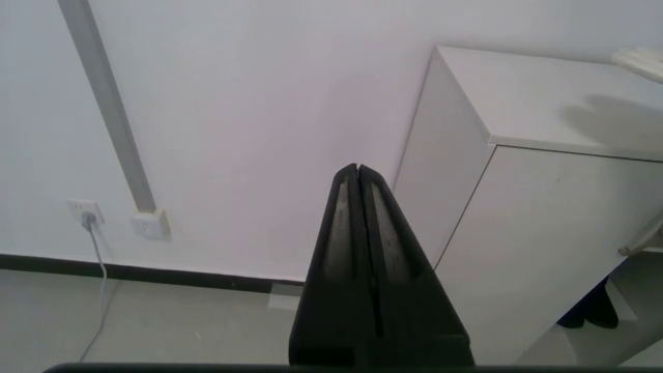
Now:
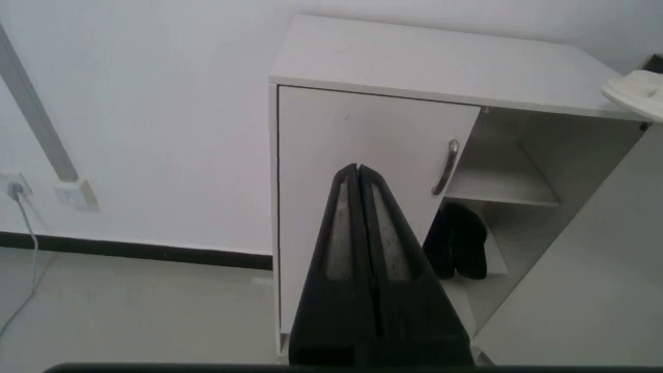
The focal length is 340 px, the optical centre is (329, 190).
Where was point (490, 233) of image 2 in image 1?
hidden
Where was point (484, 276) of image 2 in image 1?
[616, 324]
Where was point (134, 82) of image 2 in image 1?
[236, 113]
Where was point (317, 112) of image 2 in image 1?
[530, 174]
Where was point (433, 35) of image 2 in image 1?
[592, 69]
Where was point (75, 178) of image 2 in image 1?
[152, 209]
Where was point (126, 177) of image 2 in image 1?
[208, 208]
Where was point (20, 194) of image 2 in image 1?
[92, 224]
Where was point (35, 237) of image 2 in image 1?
[104, 266]
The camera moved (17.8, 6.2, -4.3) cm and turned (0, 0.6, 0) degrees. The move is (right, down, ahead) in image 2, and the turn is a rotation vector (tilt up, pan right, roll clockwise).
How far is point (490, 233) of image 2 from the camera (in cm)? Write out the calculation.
Match in image 1: hidden, so can't triangulate
Estimated depth: about 66.7 cm
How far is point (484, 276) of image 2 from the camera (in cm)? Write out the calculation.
Match in image 1: (616, 324)
Lens distortion: small
Corrected for the turn = (616, 324) rotated by (0, -0.6, 0) degrees = (610, 323)
Parallax in x = 610 - 484 = 126 px
Pixels from centre = 610 - 329 = 281 px
Depth = (focal length * move right - pixels from centre * move ahead) / parallax = (340 * 17.8 - 281 * (-4.3)) / 126 = (6052 - (-1208.3)) / 126 = 7260.3 / 126 = 57.6 cm
